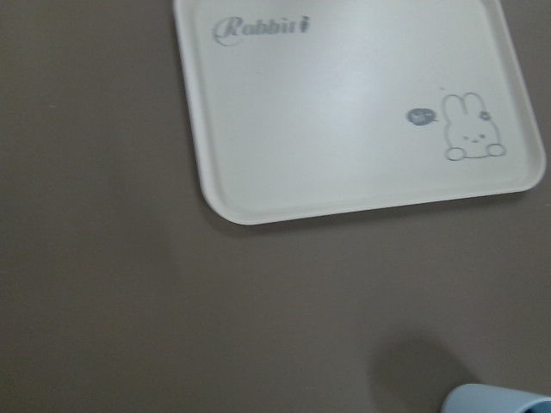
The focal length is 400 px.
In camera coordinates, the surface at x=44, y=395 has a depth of 28 centimeters.
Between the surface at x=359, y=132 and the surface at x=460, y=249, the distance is 13 centimeters.
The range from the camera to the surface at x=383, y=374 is 32 centimeters.
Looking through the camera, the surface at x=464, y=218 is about 35 centimeters away.
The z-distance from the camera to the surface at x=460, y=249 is 35 centimeters.
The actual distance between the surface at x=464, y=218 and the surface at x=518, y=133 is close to 10 centimeters.
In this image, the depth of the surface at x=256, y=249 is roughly 32 centimeters.
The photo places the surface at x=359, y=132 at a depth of 35 centimeters.
